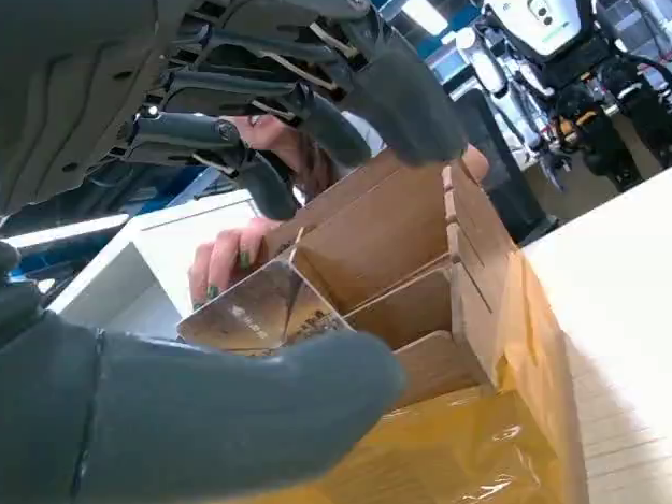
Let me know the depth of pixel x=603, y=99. Estimated at 1.24 m.
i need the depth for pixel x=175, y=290 0.45 m, roughly.
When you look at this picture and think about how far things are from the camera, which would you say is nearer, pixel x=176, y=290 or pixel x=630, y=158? That's pixel x=176, y=290.
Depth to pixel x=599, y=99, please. 1.24 m.
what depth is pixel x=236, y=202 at I'd say 0.59 m.
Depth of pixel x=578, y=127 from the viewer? Roughly 1.26 m from the viewpoint.
